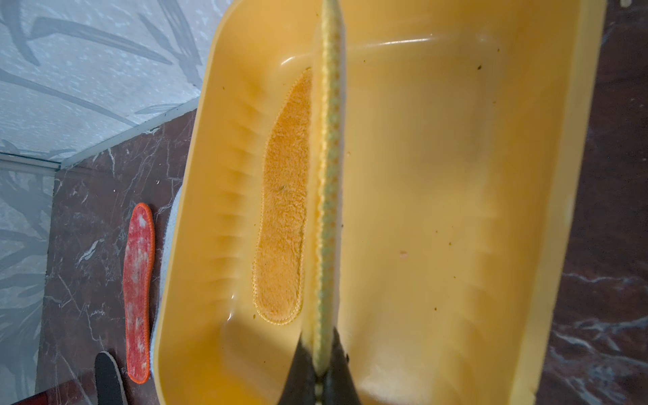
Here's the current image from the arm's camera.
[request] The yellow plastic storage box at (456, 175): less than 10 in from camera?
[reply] Yes
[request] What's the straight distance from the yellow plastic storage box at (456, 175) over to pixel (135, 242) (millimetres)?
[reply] 434
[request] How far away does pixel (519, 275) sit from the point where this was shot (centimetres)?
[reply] 10.7
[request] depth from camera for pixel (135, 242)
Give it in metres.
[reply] 0.355
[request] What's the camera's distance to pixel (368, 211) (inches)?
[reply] 7.7
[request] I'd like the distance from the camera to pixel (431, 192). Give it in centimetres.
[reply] 17.4
